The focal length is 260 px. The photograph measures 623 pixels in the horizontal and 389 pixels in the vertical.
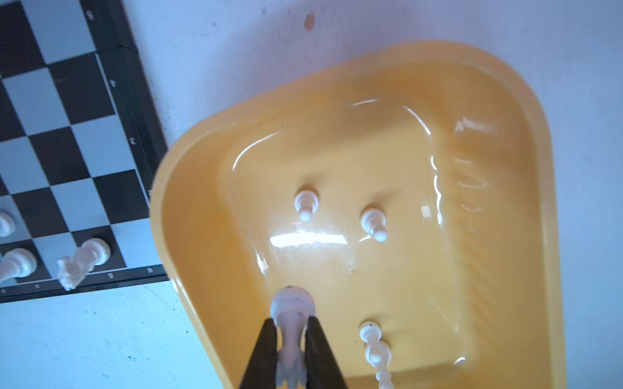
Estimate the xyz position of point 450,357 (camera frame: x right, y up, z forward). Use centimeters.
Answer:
(10.5, -11.6, 21.4)

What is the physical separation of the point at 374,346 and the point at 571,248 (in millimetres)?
144

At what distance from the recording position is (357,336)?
0.686 ft

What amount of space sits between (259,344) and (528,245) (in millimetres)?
118

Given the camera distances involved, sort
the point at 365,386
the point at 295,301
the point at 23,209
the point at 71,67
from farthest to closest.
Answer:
the point at 365,386, the point at 23,209, the point at 71,67, the point at 295,301

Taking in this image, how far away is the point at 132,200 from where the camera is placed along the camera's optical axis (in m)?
0.161

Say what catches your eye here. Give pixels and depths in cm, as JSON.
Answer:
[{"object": "white rook", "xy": [293, 310], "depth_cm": 9.7}, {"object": "yellow tray", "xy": [534, 193], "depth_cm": 10.7}]

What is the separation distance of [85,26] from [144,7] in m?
0.033

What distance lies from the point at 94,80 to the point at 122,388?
261mm

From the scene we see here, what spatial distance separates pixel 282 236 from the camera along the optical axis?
0.182m

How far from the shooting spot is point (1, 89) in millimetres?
138

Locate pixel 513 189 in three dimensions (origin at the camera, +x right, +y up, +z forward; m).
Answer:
(0.084, 0.002, 0.118)

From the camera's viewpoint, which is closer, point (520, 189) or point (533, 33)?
point (520, 189)

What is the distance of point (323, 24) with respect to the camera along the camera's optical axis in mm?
144

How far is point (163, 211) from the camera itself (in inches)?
4.37

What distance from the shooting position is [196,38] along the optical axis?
0.145 metres

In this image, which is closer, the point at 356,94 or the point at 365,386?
the point at 356,94

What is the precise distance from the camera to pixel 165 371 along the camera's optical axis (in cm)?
23.0
